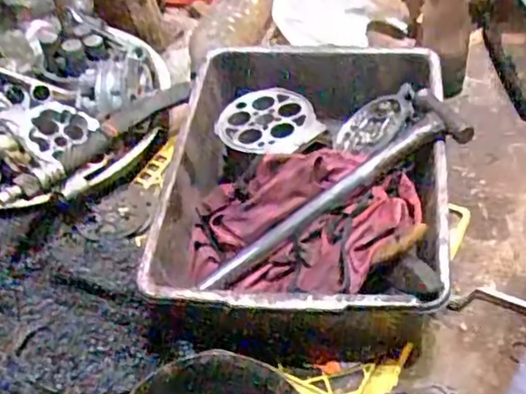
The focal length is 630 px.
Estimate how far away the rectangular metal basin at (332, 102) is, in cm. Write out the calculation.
Opposite edges: (137, 268), (451, 266)
Actual size ~ 37.0 cm
Size in pixels = sqrt((451 - 137)**2 + (268 - 266)**2) = 314 px
Distance from the camera = focal length * actual size / size in pixels = 630 * 37.0 / 314 = 74.2 cm
